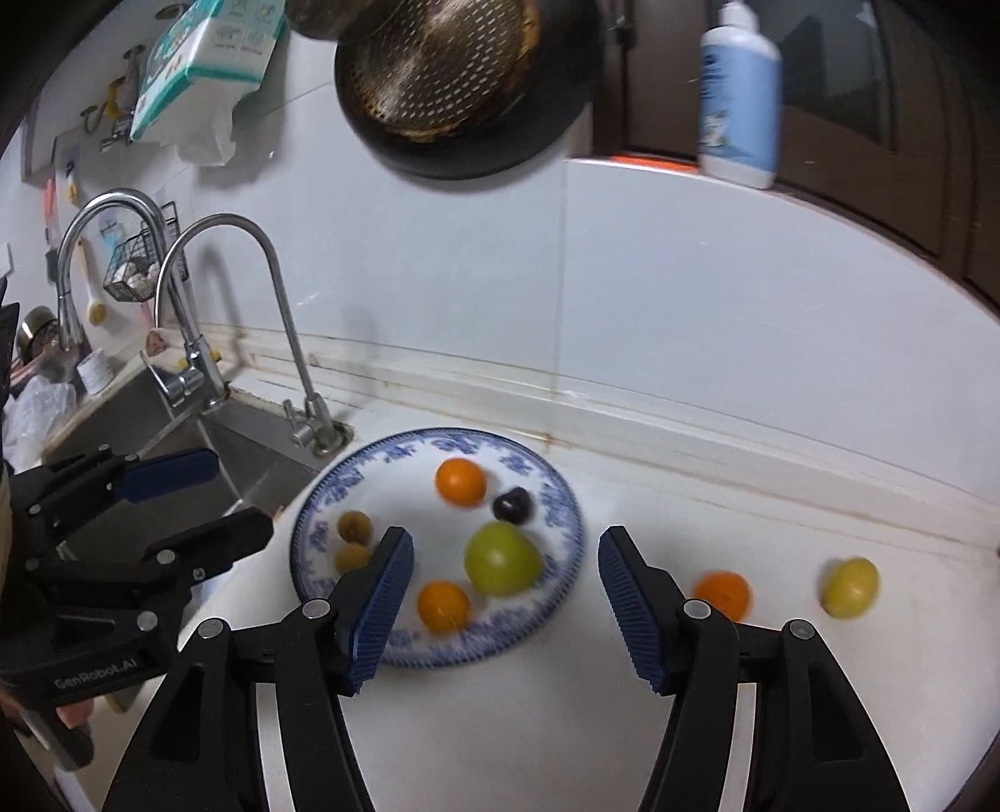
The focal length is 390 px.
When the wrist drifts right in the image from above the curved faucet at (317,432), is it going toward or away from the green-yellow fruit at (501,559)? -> toward
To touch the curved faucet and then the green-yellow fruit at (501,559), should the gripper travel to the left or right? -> right
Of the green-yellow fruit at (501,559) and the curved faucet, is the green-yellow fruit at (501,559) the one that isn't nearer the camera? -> no
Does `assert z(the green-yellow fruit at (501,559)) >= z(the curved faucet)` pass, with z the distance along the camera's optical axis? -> no
